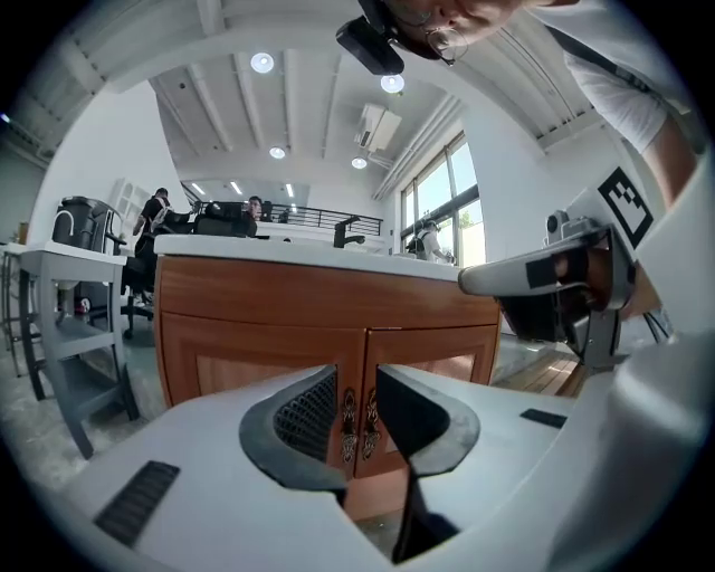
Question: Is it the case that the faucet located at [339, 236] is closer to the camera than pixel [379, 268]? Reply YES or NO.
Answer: NO

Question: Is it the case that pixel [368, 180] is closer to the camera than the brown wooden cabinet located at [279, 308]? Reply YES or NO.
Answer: NO

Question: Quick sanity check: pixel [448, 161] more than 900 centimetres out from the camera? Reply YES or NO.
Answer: NO

